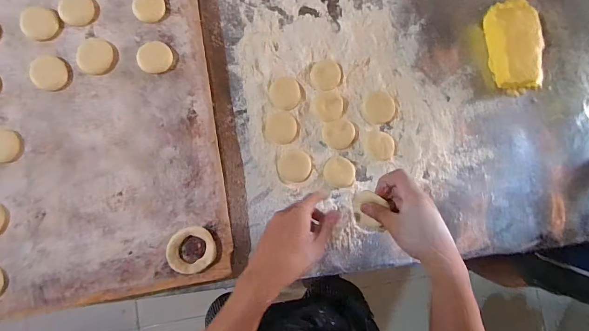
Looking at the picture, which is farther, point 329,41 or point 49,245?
point 329,41

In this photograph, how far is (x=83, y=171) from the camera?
0.51 meters

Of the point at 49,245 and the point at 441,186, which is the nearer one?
the point at 49,245

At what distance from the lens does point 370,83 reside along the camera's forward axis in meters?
0.59

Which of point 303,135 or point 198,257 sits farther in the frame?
point 303,135

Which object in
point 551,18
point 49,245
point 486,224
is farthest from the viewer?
point 551,18

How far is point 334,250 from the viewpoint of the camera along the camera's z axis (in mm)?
555

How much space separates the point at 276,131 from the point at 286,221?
18.2cm

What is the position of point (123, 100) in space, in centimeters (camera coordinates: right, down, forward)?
(-25.0, -9.5, 52.2)

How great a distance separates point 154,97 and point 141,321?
1236mm

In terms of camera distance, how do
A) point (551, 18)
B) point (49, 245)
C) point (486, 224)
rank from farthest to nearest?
point (551, 18)
point (486, 224)
point (49, 245)

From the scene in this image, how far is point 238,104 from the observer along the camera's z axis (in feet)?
1.89

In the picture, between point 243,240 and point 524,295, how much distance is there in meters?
1.54

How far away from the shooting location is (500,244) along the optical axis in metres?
0.57

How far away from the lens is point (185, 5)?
554 millimetres

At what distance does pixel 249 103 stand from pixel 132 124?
0.576ft

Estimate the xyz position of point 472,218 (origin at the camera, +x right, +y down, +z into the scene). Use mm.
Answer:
(287, 86, 576)

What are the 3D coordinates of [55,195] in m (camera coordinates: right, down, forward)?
(-0.337, 0.043, 0.504)

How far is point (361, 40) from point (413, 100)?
133 millimetres

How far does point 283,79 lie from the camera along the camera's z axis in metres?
0.58

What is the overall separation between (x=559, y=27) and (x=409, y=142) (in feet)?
1.15

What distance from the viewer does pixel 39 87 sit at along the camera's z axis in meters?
0.52

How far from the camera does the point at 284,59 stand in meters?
0.58
